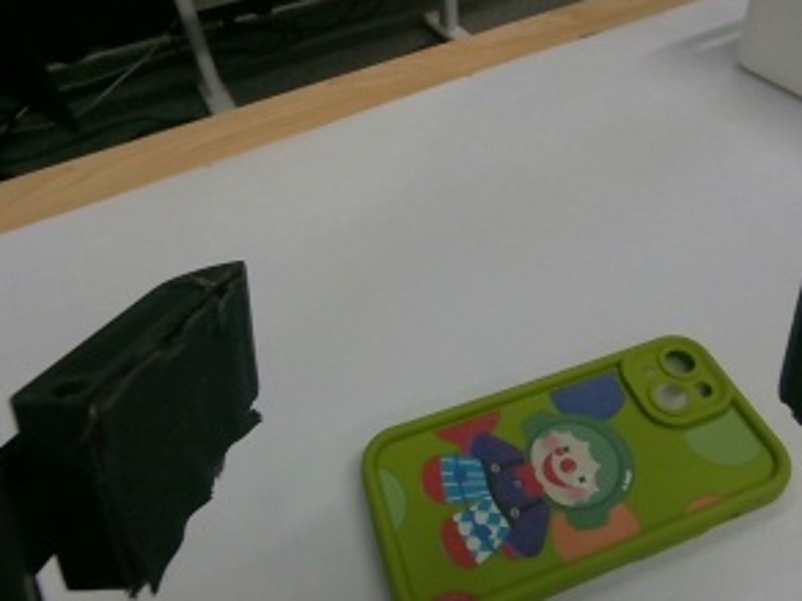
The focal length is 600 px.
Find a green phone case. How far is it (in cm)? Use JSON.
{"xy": [542, 484], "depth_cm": 21.5}
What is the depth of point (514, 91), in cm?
43.4
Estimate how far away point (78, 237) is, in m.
0.337
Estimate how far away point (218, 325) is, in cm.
8.3
